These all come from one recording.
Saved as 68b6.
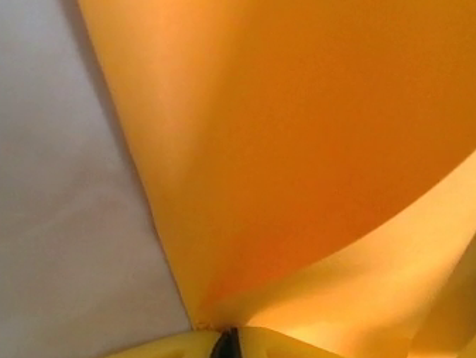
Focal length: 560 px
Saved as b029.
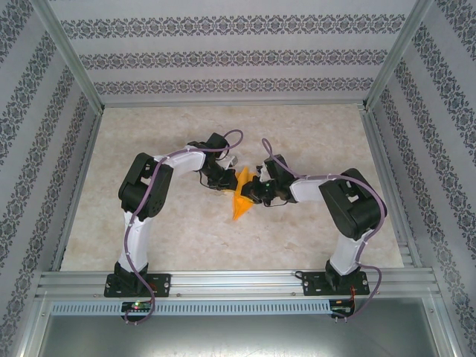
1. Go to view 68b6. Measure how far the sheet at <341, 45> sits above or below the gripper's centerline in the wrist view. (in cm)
Up by 5.1 cm.
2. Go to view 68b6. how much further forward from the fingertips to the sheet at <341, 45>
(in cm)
Around 0.7 cm.
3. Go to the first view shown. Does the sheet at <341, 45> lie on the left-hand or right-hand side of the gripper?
Right.
